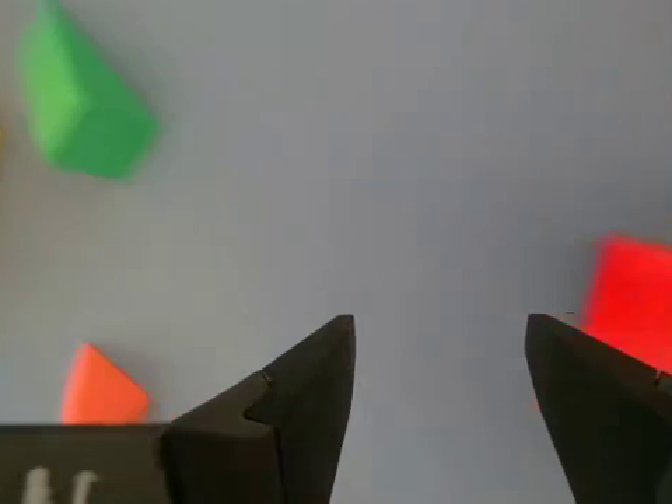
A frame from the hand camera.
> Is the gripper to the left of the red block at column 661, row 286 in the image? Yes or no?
Yes.
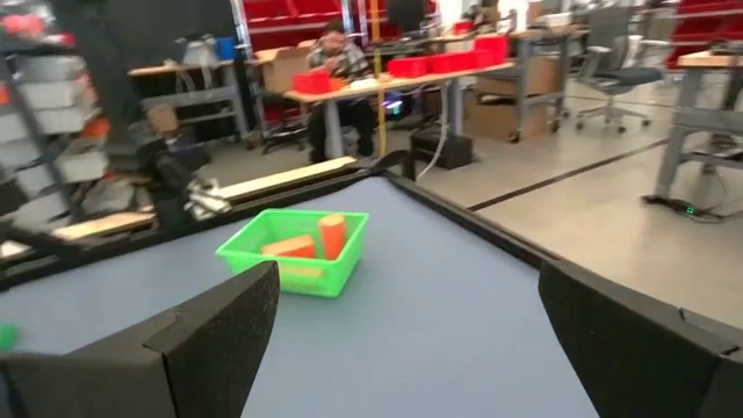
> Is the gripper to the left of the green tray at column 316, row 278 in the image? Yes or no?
No.
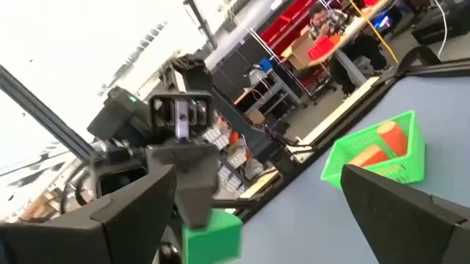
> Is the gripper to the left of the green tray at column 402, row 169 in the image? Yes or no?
Yes.
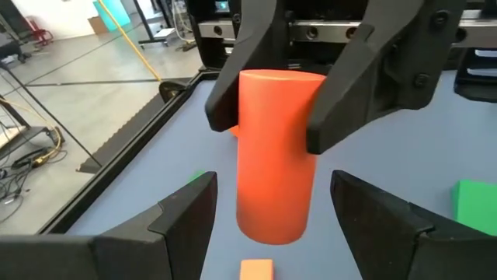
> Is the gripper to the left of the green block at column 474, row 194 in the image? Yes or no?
Yes.
